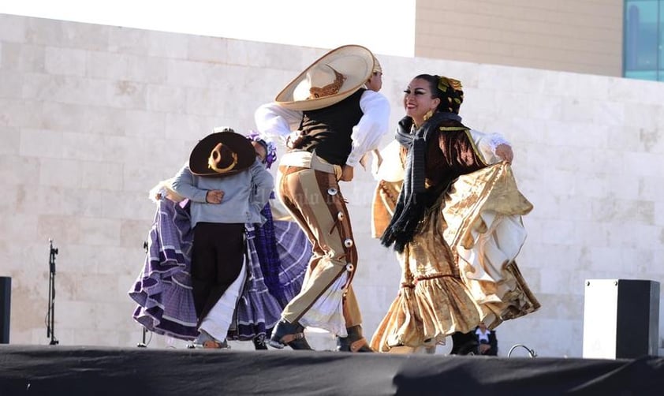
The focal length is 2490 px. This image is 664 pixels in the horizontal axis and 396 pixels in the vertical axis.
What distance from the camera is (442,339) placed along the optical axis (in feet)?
38.3

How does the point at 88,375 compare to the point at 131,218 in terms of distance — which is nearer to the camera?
the point at 88,375

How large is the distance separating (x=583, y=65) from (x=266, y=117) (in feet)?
113

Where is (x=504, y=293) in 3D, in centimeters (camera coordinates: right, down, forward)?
(77, 43, 1120)

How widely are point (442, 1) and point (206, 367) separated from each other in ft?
123

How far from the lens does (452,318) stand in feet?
36.5

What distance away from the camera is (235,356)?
25.5ft

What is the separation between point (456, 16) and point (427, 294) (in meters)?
34.1

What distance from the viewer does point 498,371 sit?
24.2 feet

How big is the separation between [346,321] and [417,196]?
0.83 meters

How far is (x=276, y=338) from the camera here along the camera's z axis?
11607 millimetres

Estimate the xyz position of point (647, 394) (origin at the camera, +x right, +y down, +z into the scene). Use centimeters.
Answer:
(90, 56, 715)

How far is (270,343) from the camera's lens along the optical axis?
11.8m

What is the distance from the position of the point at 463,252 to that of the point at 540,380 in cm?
394

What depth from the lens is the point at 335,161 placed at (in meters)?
12.1

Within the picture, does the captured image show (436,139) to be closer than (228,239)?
Yes

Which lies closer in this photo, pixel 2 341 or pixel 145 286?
pixel 2 341

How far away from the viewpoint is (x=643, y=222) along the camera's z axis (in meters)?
25.0

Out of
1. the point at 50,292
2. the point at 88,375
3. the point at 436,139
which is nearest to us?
the point at 88,375

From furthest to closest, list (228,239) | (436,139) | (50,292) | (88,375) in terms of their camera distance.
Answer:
(50,292) > (228,239) > (436,139) > (88,375)

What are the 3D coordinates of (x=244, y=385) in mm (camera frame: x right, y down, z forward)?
(-272, 580, 7711)

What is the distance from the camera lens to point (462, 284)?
446 inches

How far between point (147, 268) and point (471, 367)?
22.1ft
